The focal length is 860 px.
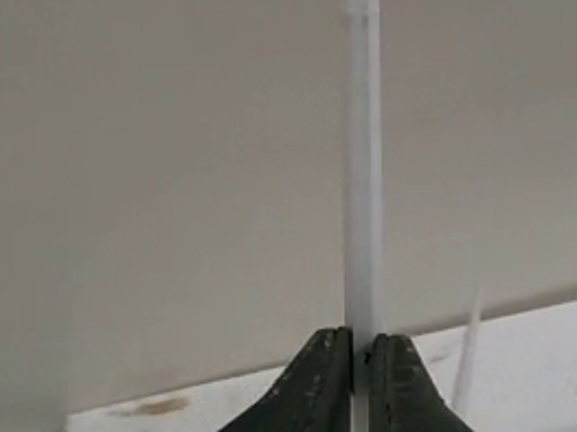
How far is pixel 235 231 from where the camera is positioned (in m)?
0.426

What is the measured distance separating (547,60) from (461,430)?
30.9 centimetres

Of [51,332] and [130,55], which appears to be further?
[51,332]

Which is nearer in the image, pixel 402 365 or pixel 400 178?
pixel 402 365

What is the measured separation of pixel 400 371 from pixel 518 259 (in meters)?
0.369

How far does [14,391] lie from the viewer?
497 millimetres

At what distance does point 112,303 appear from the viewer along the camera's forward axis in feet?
1.486

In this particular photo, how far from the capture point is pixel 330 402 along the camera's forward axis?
10.8 centimetres

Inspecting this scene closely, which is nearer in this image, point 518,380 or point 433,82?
point 433,82

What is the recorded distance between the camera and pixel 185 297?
45.7cm

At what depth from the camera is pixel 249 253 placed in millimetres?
439

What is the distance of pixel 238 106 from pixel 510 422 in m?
0.225

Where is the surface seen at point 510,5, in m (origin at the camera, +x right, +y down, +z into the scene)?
(0.092, -0.087, 0.352)

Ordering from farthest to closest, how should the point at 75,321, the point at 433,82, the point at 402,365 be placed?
the point at 75,321
the point at 433,82
the point at 402,365

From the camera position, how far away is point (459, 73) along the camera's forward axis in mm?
373

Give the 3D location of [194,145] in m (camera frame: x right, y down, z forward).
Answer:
(-0.040, -0.030, 0.386)

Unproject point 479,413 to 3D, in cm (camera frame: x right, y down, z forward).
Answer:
(10.5, 10.8, 45.9)

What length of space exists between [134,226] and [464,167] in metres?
0.160

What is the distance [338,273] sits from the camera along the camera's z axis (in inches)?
18.03

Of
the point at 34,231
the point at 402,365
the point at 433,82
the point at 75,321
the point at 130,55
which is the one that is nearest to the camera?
the point at 402,365

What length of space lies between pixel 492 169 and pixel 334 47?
4.38 inches

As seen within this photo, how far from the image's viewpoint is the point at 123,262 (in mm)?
432

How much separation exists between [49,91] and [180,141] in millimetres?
57
